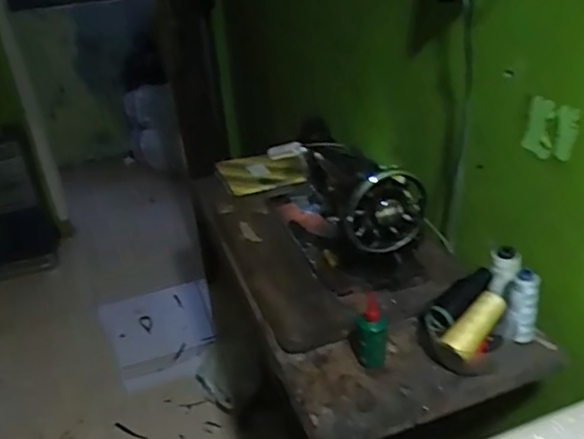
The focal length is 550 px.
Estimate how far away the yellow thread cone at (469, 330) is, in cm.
78.8
